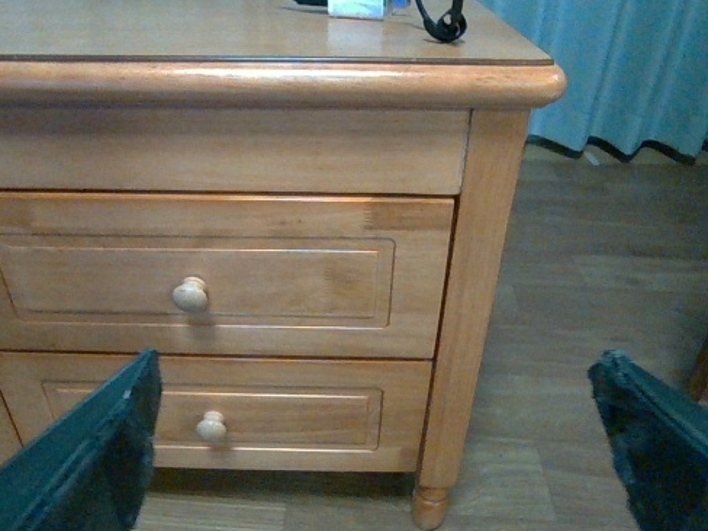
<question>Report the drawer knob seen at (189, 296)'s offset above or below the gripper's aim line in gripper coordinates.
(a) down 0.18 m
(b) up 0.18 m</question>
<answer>(a) down 0.18 m</answer>
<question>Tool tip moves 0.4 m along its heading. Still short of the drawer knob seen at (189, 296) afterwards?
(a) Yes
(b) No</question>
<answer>(b) No</answer>
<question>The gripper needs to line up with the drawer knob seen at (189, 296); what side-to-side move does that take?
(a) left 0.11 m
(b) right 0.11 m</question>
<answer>(a) left 0.11 m</answer>
